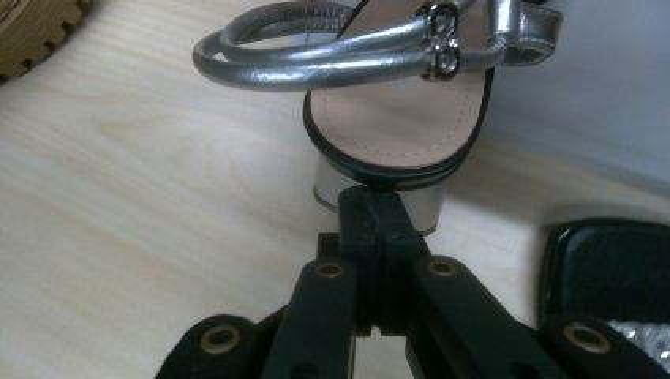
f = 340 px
Query: How do the surface at (215, 108) and the surface at (346, 144) compare, which is closer to the camera?
Result: the surface at (346, 144)
Query: Estimate depth: the surface at (70, 41). (in cm) A rough figure will do. Say it as you would aloud.
Result: twenty-three centimetres
Query: Could you estimate how far the surface at (86, 38) is from the camera? (in cm) A rough figure will do. Say it as you would aloud.
Result: twenty-two centimetres
Query: Guess how far the surface at (82, 128) is from the lens. (in cm) A rough figure will do. Say it as you would aloud.
Result: twenty-one centimetres
Query: What's the depth to the surface at (51, 316)? (in cm) A rough figure will do. Say it as you would aloud.
Result: nineteen centimetres
Query: What depth would a depth sensor at the camera report for the surface at (33, 322)? (in cm) A rough figure will do. Say it as you would aloud.
Result: nineteen centimetres
